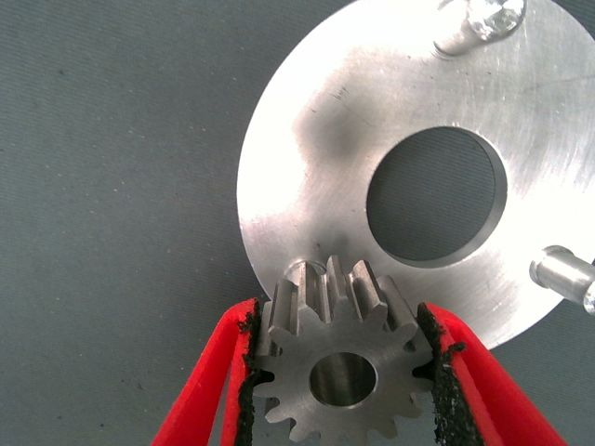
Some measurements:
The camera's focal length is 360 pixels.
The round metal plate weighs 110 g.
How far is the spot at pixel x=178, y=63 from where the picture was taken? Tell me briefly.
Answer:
The range from the camera to the spot at pixel x=178, y=63 is 11.3 centimetres.
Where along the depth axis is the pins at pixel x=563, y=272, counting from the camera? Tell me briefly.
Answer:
From the lens, the pins at pixel x=563, y=272 is about 12.0 centimetres away.
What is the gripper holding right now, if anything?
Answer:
A small metal gear
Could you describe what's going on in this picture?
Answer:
A gripper is holding a toothed metal part with a hole through its middle. Beside it, a round silver plate with a large central hole and upright pins rests on a dark, plain surface.
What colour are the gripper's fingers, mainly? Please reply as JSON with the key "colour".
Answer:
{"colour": "red"}
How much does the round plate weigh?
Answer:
The round plate weighs 110 g.
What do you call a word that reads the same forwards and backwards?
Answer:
A word that reads the same both ways is called a palindrome.
